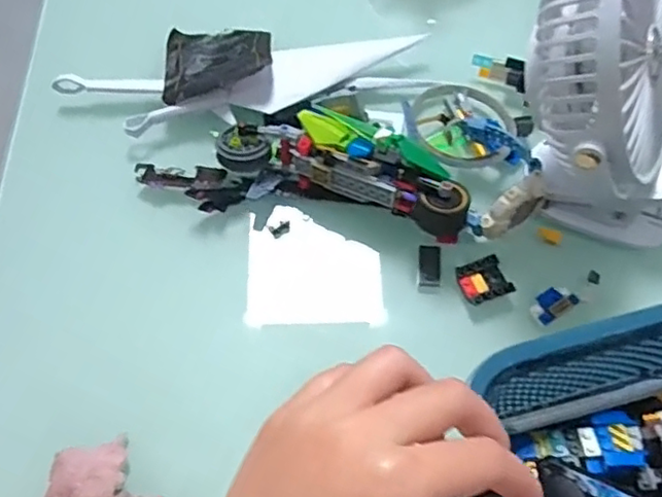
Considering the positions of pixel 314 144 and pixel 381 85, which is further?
pixel 381 85

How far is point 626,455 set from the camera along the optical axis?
321 millimetres

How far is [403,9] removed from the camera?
0.616 metres

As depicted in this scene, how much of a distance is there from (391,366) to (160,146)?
349 millimetres

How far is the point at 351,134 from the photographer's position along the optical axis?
442 mm

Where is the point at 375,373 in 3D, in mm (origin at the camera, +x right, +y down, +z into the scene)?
(16, 44, 219)

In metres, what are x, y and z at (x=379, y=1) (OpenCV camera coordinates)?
(0.045, -0.231, 0.602)

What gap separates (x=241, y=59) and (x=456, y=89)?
6.94 inches

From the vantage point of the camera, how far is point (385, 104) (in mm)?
520

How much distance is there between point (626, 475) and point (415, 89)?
32.9 cm

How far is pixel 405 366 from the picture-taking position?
0.730ft

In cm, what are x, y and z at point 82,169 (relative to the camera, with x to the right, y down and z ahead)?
(-19.1, -6.1, 48.5)

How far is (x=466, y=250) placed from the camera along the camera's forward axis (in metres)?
0.451

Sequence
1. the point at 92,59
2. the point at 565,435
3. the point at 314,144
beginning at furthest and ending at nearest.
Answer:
1. the point at 92,59
2. the point at 314,144
3. the point at 565,435

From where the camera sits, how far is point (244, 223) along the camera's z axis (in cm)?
47.6

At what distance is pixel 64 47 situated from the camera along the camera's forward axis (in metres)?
0.560

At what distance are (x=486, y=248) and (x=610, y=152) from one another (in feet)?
0.403

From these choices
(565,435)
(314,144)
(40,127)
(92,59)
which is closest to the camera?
(565,435)

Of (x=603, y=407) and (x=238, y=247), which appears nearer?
(x=603, y=407)

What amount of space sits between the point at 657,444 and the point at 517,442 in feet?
0.225

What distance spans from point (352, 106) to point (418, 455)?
0.315m

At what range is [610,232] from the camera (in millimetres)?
464

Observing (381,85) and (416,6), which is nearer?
(381,85)
